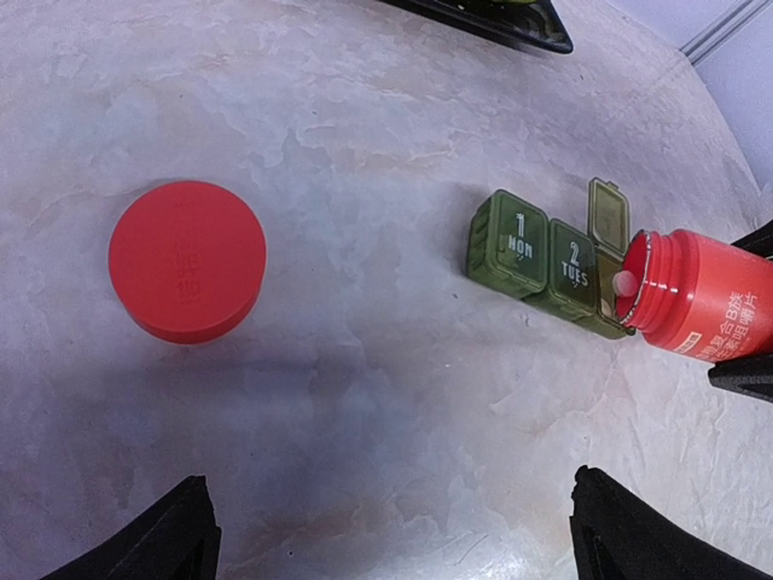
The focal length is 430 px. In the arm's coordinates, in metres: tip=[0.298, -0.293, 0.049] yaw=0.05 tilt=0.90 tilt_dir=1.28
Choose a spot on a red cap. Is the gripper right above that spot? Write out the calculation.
Red cap: pixel (189, 242)
Where the gripper would land: (343, 488)
Gap right in the picture ~ -0.056 m
Gap up in the picture ~ 0.072 m
Picture right, in the arm's axes = (cos(yaw), sin(yaw)) = (cos(0.05), sin(0.05)) = (0.999, 0.050)
Picture up, in the arm's axes = (-sin(yaw), cos(yaw)) = (-0.050, 0.999)
Move = gap right * picture right + gap up * picture up = -0.056 * (0.999, 0.050) + 0.072 * (-0.050, 0.999) = (-0.060, 0.069) m
Goal = tip + move = (0.298, -0.293) + (-0.060, 0.069) = (0.238, -0.224) m
Distance to move = sqrt((-0.060)**2 + 0.069**2) = 0.091 m
Lined up (within 0.02 m)? 0.091 >= 0.02, so no
